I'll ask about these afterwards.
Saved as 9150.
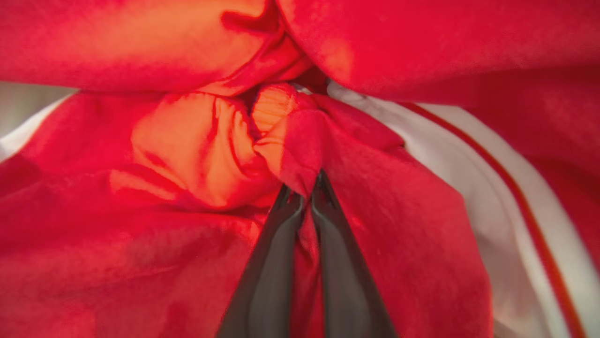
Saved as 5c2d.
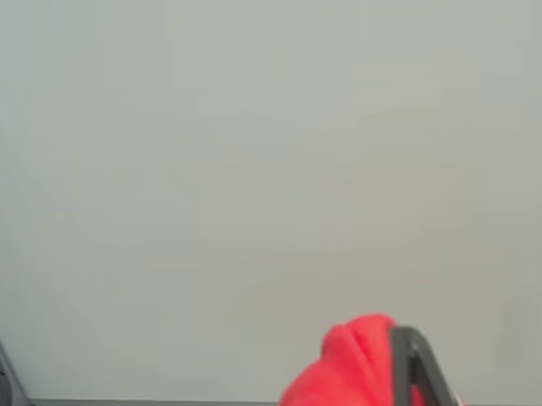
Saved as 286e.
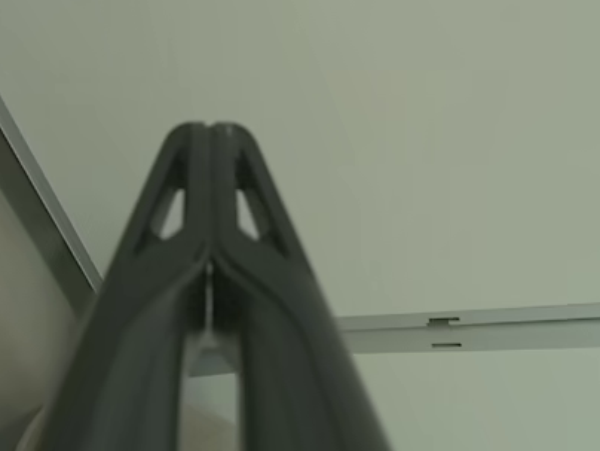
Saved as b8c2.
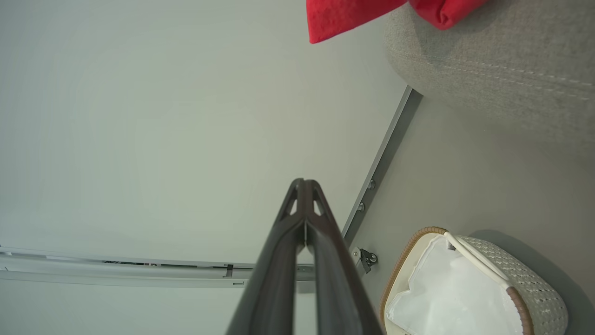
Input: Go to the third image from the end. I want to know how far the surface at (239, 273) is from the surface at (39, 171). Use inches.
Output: The straight-line distance between the surface at (239, 273) and the surface at (39, 171) is 9.7 inches.
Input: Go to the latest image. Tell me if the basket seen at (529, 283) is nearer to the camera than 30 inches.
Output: yes
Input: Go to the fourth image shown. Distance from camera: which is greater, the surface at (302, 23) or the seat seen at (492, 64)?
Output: Depth comparison of the surface at (302, 23) and the seat seen at (492, 64): the farther is the surface at (302, 23).
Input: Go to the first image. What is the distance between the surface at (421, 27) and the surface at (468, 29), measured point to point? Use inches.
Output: Measured in 3D, the distance from the surface at (421, 27) to the surface at (468, 29) is 0.5 inches.
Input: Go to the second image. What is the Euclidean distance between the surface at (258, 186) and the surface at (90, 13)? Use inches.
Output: Going straight from the surface at (258, 186) to the surface at (90, 13) covers 8.9 inches.
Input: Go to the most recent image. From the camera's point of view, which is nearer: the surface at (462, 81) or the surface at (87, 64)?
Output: Of the surface at (462, 81) and the surface at (87, 64), nearest the camera position is the surface at (462, 81).
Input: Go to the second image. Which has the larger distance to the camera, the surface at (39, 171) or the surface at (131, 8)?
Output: Of the surface at (39, 171) and the surface at (131, 8), the one with the larger depth is the surface at (39, 171).
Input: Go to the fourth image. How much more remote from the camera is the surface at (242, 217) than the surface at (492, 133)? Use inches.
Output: Relative to the surface at (492, 133), the surface at (242, 217) is further back by 12.2 inches.
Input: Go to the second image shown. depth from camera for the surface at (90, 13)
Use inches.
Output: The surface at (90, 13) appears at a camera distance of 25.4 inches.
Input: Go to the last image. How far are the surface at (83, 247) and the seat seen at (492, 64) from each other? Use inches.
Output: Measured in 3D, the distance from the surface at (83, 247) to the seat seen at (492, 64) is 42.7 inches.
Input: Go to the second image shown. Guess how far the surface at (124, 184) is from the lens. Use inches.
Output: The camera sees the surface at (124, 184) at a depth of 28.1 inches.
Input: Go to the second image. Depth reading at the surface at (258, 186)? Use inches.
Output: The depth at the surface at (258, 186) is 26.3 inches.
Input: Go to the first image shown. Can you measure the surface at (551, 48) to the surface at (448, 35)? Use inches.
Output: The actual distance between the surface at (551, 48) and the surface at (448, 35) is close to 1.1 inches.
